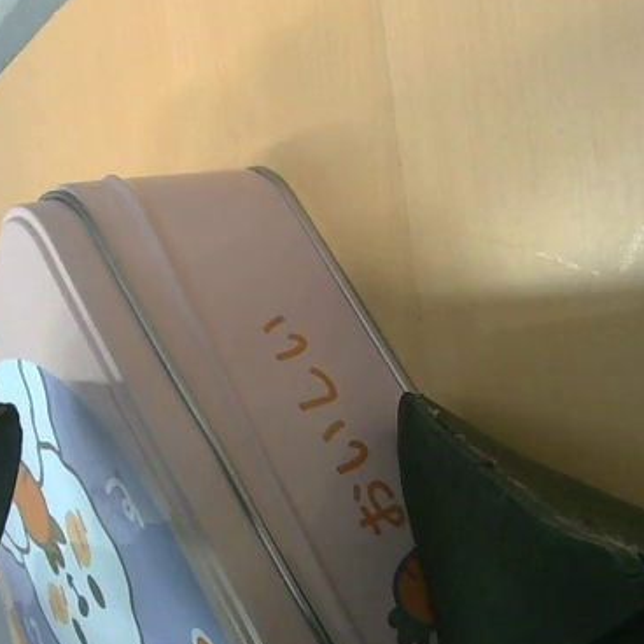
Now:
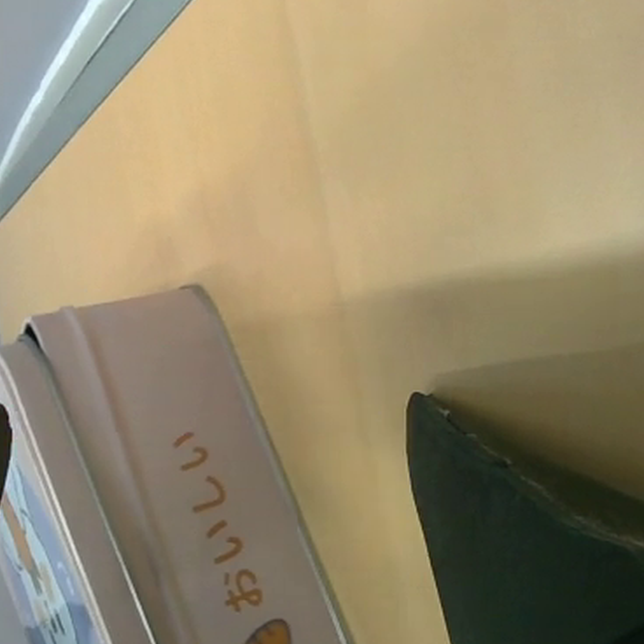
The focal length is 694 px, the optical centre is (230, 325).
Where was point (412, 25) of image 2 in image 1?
out of view
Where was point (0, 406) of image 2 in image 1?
on the gripper
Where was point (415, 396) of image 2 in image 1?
on the gripper
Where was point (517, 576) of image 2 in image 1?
on the gripper
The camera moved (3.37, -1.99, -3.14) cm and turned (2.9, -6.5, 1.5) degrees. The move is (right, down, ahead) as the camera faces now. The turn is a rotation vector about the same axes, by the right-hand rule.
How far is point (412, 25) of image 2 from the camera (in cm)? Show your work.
In image 1: out of view, so can't triangulate
Depth ≈ 12.6 cm
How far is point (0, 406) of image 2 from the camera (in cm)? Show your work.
In image 1: it moves with the camera, so can't triangulate
Depth ≈ 14.4 cm
